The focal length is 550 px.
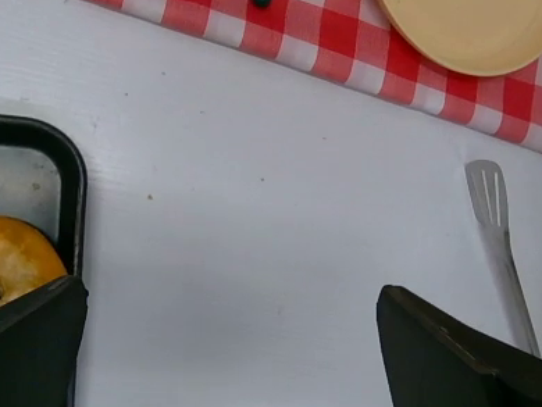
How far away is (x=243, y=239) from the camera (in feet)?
1.29

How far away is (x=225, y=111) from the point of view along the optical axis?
38.9cm

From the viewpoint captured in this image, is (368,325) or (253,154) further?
(368,325)

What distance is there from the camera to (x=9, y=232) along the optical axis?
31.2 cm

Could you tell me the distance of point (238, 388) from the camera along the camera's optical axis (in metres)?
0.39

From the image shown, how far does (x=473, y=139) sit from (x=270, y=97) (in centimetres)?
17.8

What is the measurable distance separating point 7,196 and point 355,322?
265 millimetres

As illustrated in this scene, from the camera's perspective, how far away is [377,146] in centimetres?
42.9

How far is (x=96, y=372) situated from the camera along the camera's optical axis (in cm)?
35.9

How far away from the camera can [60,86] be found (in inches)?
13.87

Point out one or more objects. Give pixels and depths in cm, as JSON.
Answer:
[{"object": "dark metal baking tray", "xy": [72, 178], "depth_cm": 34.1}]

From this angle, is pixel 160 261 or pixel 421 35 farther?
pixel 421 35

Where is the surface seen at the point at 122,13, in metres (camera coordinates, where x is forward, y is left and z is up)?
(0.364, 0.098, 0.126)

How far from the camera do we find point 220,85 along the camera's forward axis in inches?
15.26

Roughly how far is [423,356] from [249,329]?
29.1cm

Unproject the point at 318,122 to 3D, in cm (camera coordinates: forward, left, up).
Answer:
(41.2, -3.5, 6.0)

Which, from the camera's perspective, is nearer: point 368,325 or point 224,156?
point 224,156

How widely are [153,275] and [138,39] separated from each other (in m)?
0.16
